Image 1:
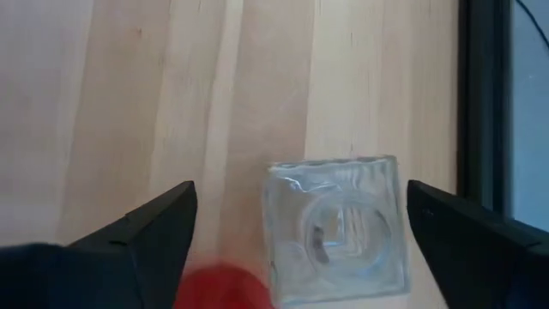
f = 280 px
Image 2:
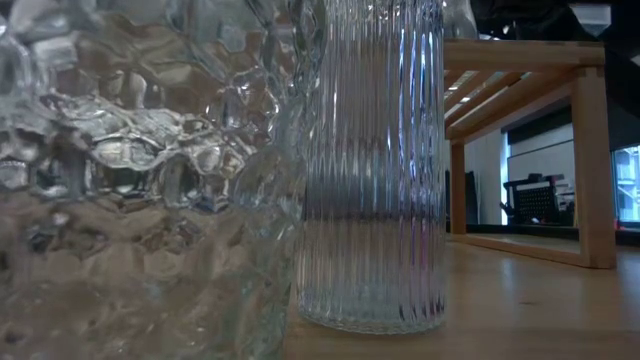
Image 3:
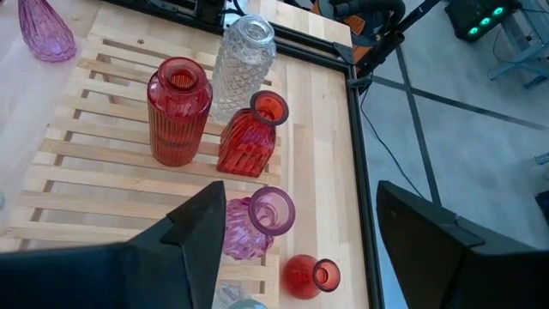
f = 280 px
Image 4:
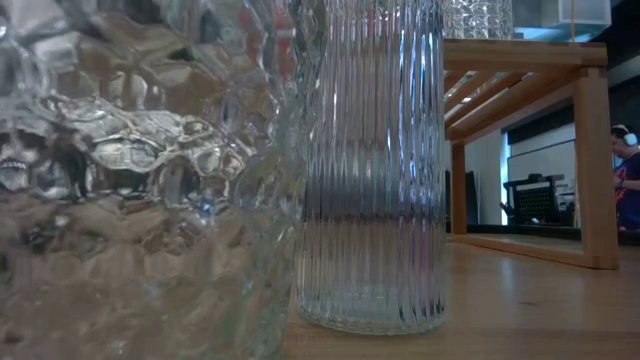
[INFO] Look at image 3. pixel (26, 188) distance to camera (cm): 25.4
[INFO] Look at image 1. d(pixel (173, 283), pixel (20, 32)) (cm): 20.3
